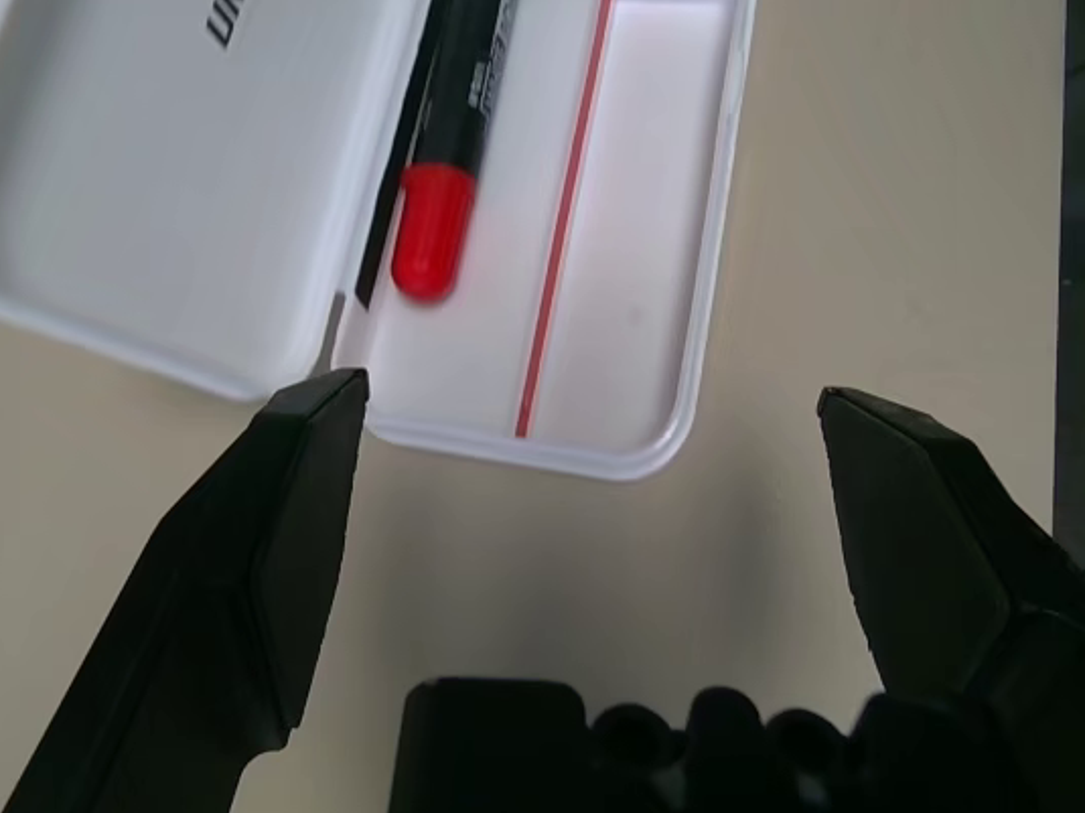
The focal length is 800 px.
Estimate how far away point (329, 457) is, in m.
0.105
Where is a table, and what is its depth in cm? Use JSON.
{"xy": [53, 434], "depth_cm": 21.6}
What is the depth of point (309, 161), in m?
0.195
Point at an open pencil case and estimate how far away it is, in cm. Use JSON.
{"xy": [672, 272], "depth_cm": 19.3}
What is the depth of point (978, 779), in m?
0.060
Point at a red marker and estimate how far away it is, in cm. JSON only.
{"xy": [461, 92], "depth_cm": 20.5}
